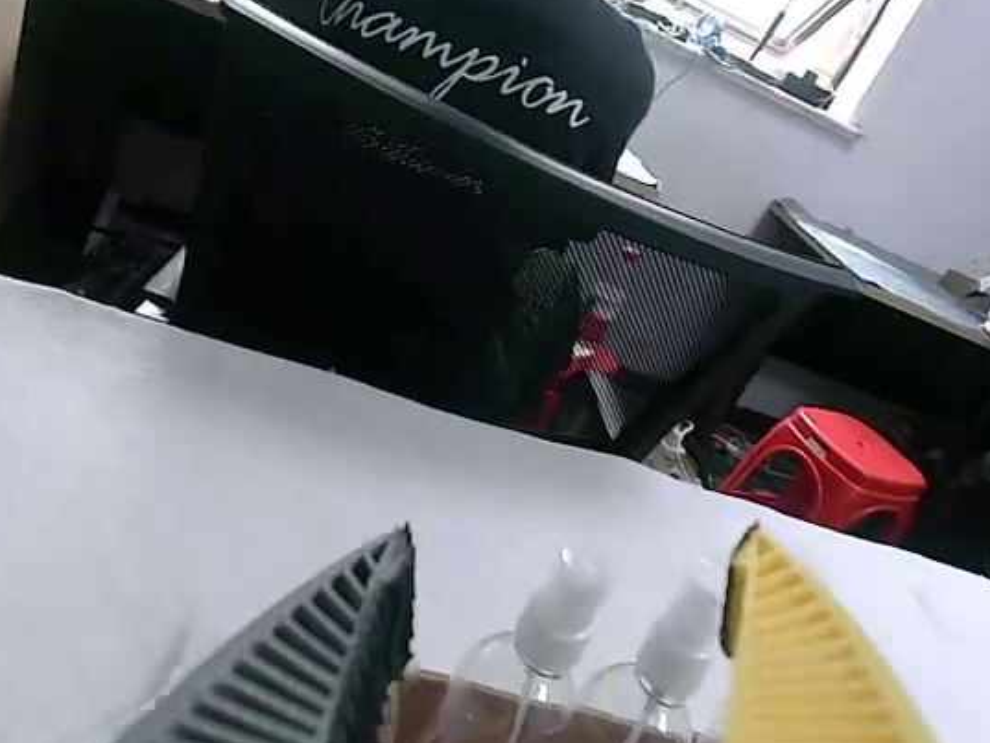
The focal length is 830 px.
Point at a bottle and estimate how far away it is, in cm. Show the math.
Position in the image: (509, 694)
Edges: (461, 663), (565, 719)
Size in the image = √((565 - 461)² + (719 - 663)²) = 118 px
Actual size ≈ 4.1 cm
Depth = focal length · actual size / size in the image = 830 · 4.1 / 118 = 28.8 cm
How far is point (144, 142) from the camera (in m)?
1.96
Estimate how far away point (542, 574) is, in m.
0.46
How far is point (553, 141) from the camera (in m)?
0.86
